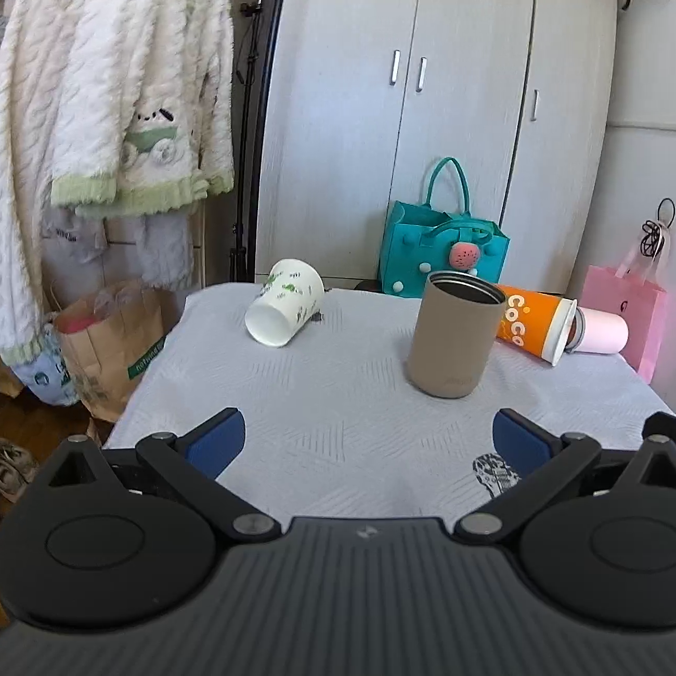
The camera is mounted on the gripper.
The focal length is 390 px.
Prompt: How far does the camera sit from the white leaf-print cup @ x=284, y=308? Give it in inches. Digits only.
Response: 15

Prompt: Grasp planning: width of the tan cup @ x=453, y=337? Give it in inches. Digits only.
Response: 3

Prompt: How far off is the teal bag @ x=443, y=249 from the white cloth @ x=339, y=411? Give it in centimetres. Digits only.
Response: 63

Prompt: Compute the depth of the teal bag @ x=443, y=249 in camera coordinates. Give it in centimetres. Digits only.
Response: 87

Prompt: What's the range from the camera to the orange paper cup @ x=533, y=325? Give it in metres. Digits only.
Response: 0.43

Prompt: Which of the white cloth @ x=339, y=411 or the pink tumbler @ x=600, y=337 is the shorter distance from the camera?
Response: white cloth

